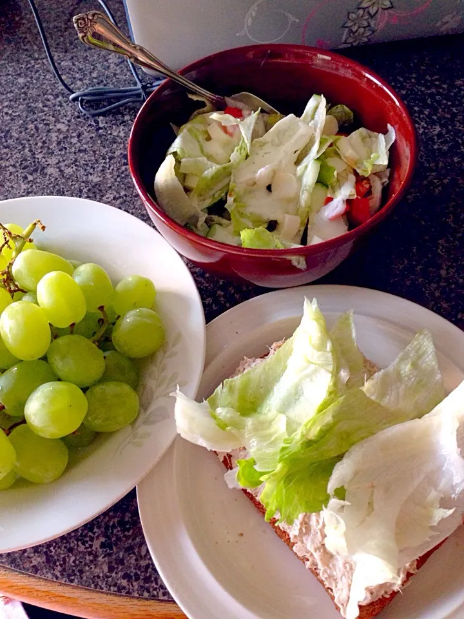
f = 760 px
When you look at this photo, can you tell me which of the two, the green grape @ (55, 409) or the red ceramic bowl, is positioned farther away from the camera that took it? red ceramic bowl
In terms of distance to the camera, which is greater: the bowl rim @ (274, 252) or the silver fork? silver fork
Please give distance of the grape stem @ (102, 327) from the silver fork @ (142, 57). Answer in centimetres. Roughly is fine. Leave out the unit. 15
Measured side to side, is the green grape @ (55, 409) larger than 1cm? Yes
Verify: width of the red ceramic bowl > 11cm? Yes
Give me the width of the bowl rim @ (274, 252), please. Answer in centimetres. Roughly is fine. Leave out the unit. 14
